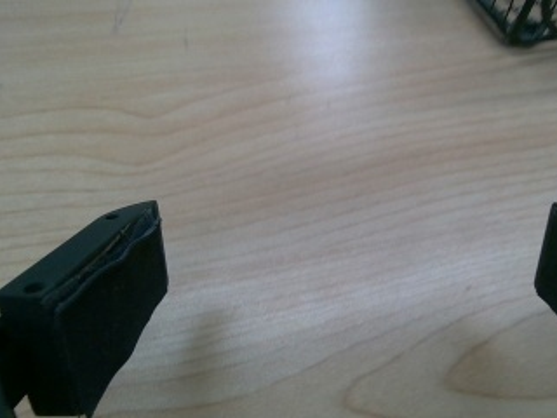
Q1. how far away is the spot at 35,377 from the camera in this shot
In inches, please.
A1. 2.4

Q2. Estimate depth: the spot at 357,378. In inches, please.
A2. 4.1

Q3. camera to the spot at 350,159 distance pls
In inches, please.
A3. 5.7

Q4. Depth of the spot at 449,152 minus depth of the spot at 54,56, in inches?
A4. -1.9

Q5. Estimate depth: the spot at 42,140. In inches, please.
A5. 6.3

